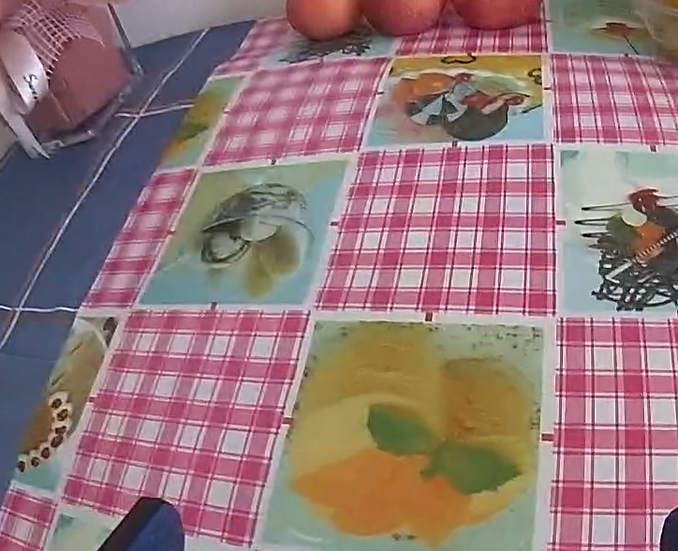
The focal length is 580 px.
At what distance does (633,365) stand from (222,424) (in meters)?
0.195

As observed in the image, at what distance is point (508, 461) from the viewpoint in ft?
0.721

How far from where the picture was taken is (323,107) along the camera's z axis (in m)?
0.410

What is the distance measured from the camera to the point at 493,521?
205mm

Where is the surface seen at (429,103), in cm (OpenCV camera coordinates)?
(5.9, -11.9, 37.9)

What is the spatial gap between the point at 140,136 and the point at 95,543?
34.7cm

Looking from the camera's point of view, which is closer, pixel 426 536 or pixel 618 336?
pixel 426 536

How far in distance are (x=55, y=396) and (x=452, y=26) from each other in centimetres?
42.1

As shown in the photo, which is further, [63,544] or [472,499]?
[63,544]

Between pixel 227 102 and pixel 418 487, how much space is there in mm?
350

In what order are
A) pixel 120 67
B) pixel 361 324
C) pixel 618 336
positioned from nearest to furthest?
pixel 618 336
pixel 361 324
pixel 120 67

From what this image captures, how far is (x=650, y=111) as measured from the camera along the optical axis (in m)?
0.320

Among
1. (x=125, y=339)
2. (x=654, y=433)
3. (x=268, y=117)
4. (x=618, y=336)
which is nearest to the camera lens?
(x=654, y=433)

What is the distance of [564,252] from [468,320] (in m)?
0.064

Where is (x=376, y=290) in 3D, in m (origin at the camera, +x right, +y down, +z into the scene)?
(0.020, 0.008, 0.296)

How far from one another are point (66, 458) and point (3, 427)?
69 mm

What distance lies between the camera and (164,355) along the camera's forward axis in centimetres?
30.9

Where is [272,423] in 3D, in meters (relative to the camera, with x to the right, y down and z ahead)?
(-0.032, 0.068, 0.263)

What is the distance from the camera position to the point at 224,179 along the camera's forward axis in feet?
1.292

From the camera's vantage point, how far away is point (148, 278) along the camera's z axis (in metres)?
0.354

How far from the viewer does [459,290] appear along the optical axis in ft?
0.925

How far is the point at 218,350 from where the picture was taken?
30.0 centimetres
